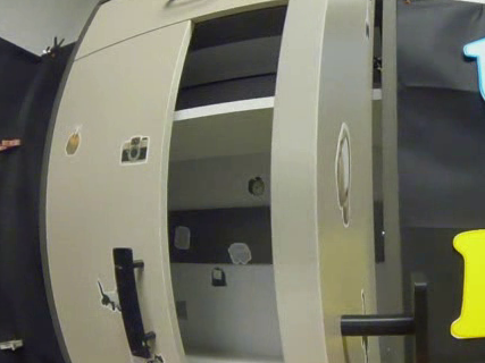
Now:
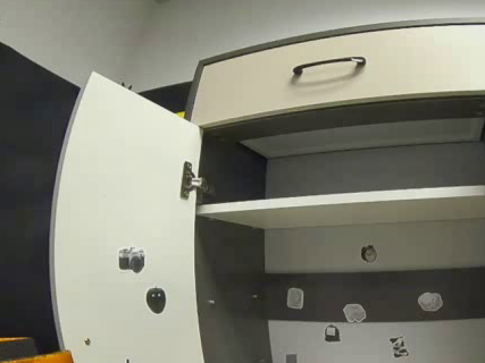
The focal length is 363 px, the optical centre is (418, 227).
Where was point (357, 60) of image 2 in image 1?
out of view
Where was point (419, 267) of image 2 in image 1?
hidden
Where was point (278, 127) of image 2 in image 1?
hidden
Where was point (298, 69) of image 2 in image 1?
out of view
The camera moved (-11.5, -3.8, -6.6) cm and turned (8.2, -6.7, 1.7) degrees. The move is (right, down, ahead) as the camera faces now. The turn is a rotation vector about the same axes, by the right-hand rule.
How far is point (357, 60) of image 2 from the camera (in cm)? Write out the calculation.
In image 1: out of view, so can't triangulate
Estimated depth ~ 41.7 cm
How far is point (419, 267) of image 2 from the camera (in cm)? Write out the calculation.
In image 1: hidden, so can't triangulate
Estimated depth ~ 66.9 cm
